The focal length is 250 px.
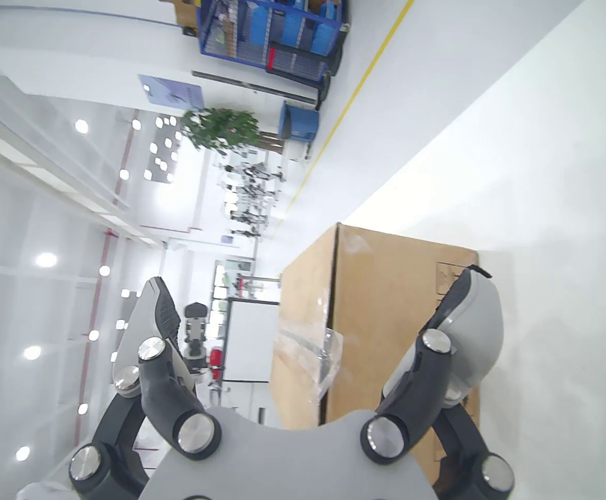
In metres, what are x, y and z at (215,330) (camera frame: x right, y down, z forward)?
(-1.961, 1.885, 5.636)

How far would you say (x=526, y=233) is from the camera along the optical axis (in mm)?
230

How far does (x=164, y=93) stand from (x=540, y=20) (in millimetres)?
3452

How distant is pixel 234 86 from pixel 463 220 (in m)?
3.394

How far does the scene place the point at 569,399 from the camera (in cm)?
17.8

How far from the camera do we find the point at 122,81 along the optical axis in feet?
8.936

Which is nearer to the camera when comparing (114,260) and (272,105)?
(272,105)

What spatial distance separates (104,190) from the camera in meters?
4.858

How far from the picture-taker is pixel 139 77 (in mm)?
2692

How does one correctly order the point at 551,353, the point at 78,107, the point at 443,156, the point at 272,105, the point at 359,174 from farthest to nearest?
1. the point at 78,107
2. the point at 272,105
3. the point at 359,174
4. the point at 443,156
5. the point at 551,353

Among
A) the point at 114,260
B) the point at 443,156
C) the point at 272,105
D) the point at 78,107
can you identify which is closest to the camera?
the point at 443,156

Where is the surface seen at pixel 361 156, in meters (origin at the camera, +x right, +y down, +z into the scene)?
(0.513, -0.784, 2.204)

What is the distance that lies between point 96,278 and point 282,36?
19.093 feet

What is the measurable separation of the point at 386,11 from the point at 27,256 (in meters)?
5.704

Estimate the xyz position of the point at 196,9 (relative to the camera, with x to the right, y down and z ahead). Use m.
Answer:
(-1.080, -2.437, 2.379)

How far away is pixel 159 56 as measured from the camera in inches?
102.23

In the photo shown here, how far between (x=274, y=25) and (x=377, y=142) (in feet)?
7.229

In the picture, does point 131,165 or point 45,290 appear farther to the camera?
point 131,165

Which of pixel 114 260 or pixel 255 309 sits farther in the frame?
pixel 114 260

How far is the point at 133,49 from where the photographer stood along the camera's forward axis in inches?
99.57

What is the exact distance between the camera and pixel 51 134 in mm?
3578

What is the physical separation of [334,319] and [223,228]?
248.62 inches

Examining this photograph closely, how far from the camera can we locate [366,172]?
2.076m
